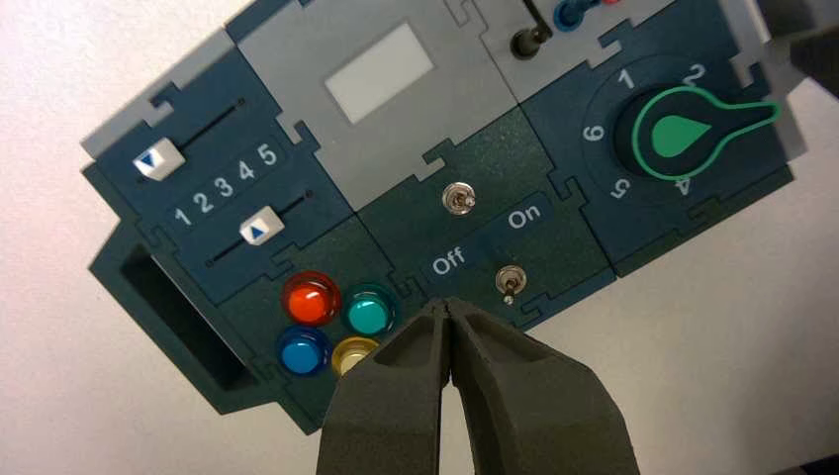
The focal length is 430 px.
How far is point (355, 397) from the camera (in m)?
0.076
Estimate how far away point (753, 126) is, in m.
0.190
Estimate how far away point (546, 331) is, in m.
0.333
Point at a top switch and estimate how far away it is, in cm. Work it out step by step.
Pixel: (158, 160)
Opposite edges: (143, 173), (176, 148)
Apparent size = √((176 - 143)² + (173 - 148)²) = 41 px
Real size ≈ 1.9 cm
Depth = focal length · real size / apparent size = 430 · 1.9 / 41 = 19.9 cm
